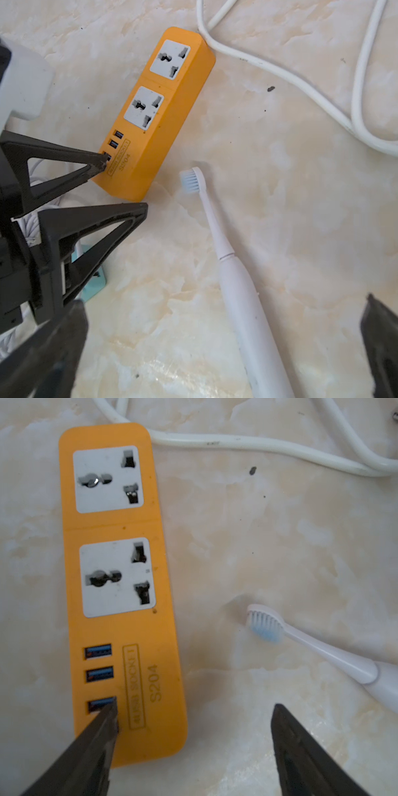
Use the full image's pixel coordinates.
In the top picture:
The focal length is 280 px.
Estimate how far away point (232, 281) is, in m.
0.196
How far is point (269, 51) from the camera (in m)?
0.261
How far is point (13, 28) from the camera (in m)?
0.462
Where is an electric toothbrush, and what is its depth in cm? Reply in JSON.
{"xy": [233, 284], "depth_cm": 19.4}
